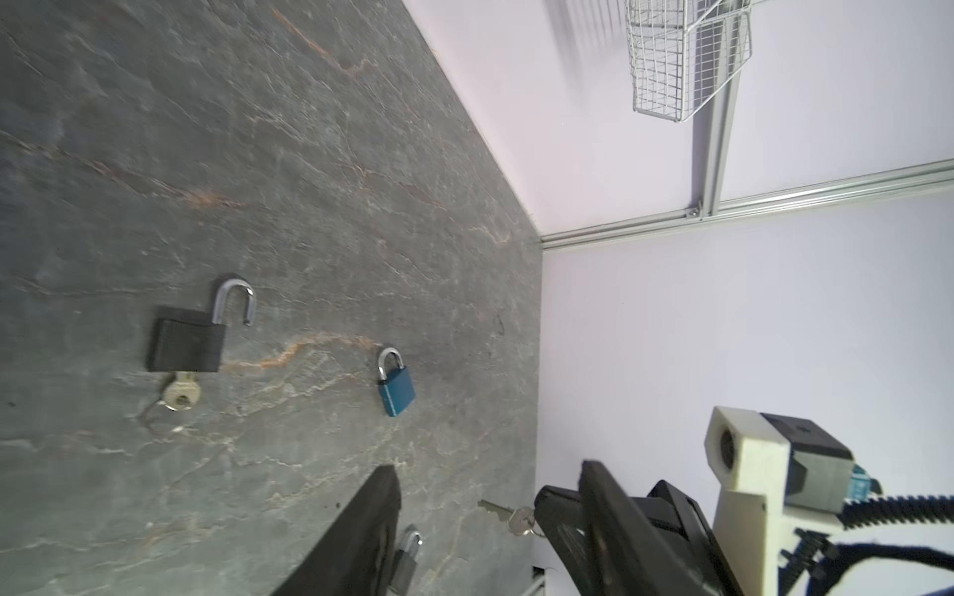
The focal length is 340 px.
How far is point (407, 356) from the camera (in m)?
0.383
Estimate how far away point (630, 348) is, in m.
0.766
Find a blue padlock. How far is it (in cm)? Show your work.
Position in the image: (395, 386)
Edge pixels: (383, 348), (403, 410)
Size in pixels = √((403 - 383)² + (410 - 348)²) = 65 px
Physical size ≈ 6.4 cm
Depth = focal length × physical size / size in pixels = 340 × 6.4 / 65 = 33.5 cm
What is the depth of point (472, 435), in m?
0.491
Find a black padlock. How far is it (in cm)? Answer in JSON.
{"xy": [187, 338], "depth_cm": 19.4}
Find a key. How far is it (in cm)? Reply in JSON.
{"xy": [521, 528], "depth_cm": 19.6}
